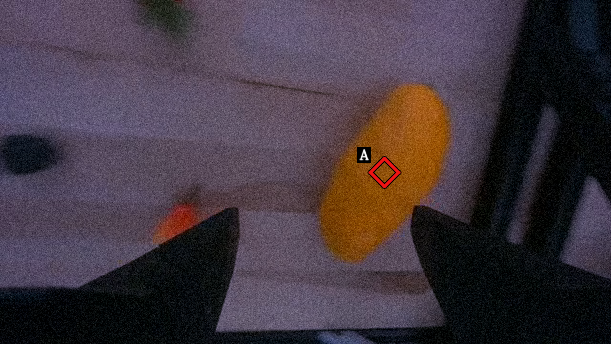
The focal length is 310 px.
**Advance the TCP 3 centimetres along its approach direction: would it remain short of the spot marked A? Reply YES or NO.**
YES.

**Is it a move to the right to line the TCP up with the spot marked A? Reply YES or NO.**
YES.

